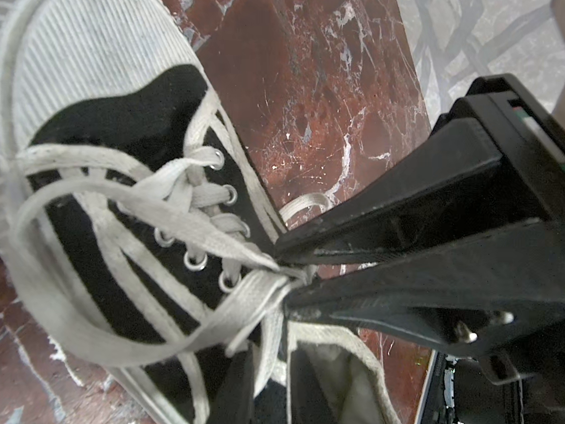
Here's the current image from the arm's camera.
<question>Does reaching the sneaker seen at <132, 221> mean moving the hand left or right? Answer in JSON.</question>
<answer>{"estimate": "left"}</answer>
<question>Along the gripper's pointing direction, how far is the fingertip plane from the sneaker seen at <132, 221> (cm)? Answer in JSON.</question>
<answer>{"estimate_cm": 3.3}</answer>
